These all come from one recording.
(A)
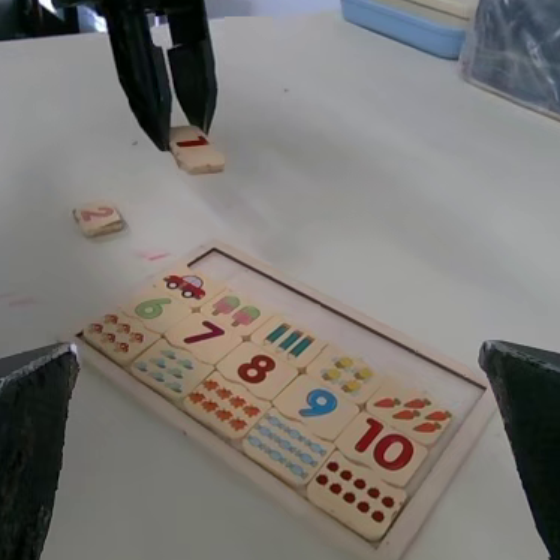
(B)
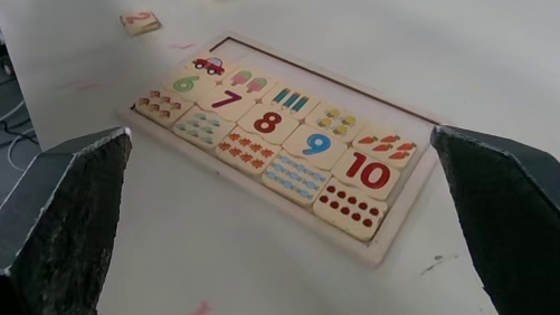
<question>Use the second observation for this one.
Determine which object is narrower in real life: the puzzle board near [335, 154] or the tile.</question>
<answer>tile</answer>
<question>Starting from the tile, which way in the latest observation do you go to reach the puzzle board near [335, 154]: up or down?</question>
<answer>up</answer>
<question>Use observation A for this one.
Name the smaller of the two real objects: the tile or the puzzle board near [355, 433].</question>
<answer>tile</answer>
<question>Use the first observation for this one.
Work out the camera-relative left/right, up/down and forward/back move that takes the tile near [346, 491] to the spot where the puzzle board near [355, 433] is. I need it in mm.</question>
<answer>right by 9, up by 20 and forward by 23</answer>
